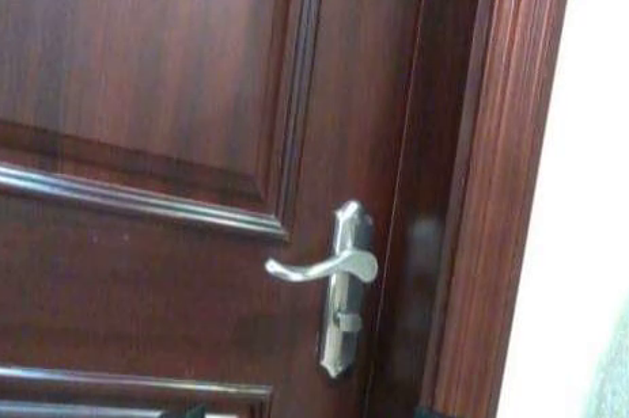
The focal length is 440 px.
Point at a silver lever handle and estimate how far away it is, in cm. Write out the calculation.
Location: (356, 262)
Edges: (265, 266), (376, 266)
Size in the image = 376 − 265 = 111 px
True size ≈ 11.5 cm
Distance = focal length × true size ÷ size in the image = 440 × 11.5 ÷ 111 = 45.6 cm
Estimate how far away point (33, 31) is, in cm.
37.7
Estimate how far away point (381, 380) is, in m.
0.479
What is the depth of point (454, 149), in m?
0.403
